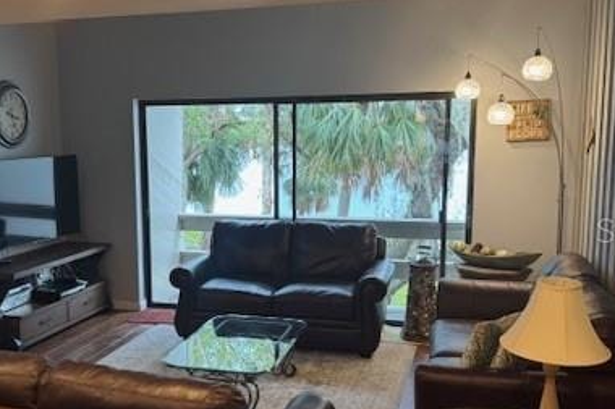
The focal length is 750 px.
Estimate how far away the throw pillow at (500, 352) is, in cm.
337.1
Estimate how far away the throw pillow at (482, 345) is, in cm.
346.4
